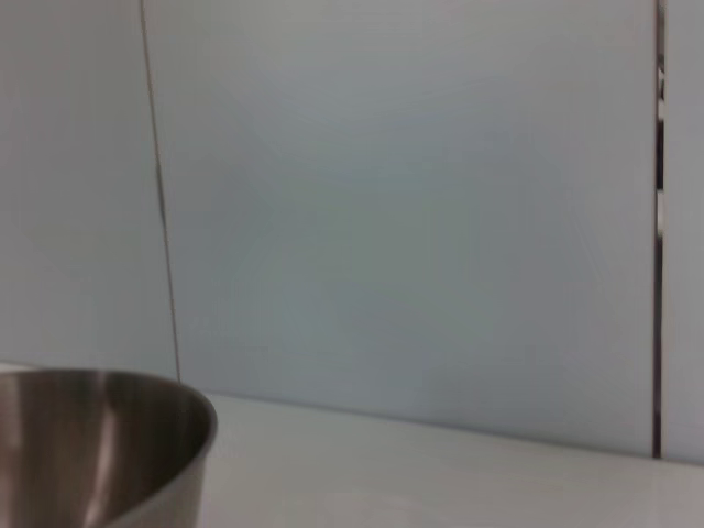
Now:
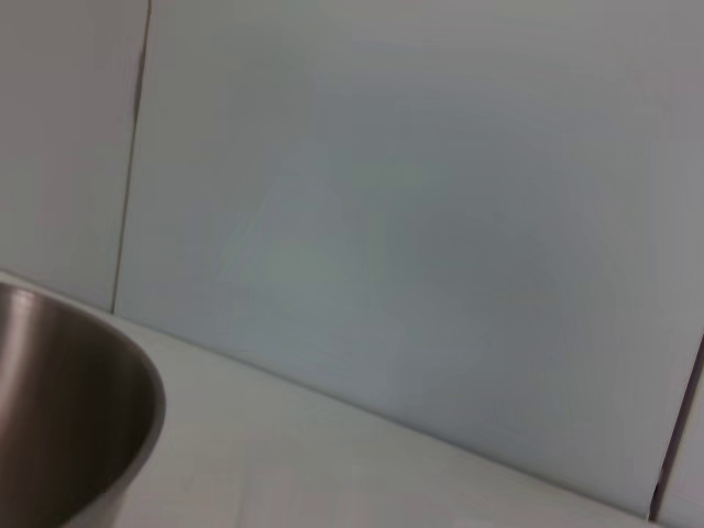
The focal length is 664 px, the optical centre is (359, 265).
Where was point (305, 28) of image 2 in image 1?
[280, 117]
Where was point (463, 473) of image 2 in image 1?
[490, 448]
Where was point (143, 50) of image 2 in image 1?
[158, 165]
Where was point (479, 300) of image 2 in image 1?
[470, 302]
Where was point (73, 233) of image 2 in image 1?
[134, 328]
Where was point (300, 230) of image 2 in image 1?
[315, 279]
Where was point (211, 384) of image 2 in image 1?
[270, 424]
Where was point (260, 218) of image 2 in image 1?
[280, 278]
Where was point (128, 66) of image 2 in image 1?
[149, 181]
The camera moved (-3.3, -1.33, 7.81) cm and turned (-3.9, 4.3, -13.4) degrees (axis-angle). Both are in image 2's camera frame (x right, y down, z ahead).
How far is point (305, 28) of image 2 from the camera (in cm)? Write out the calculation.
In image 1: (280, 117)
Lens distortion: small
Corrected for the turn = (280, 117) rotated by (3.9, -4.3, 13.4) degrees = (270, 47)
Disparity in x = 270 - 305 = -35 px
Pixels from centre = 270 - 359 = -89 px
Depth = (focal length * move right - pixels from centre * move ahead) / disparity = (664 * (-3.3) - (-89) * 7.81) / (-35) = (-2191.2 - (-695.09)) / (-35) = -1496.11 / (-35) = 42.7 cm
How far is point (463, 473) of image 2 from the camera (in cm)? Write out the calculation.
In image 1: (490, 448)
Lens distortion: small
Corrected for the turn = (490, 448) rotated by (3.9, -4.3, 13.4) degrees = (398, 418)
Disparity in x = 398 - 463 = -65 px
Pixels from centre = 398 - 359 = 39 px
Depth = (focal length * move right - pixels from centre * move ahead) / disparity = (664 * (-3.3) - 39 * 7.81) / (-65) = (-2191.2 - 304.59) / (-65) = -2495.79 / (-65) = 38.4 cm
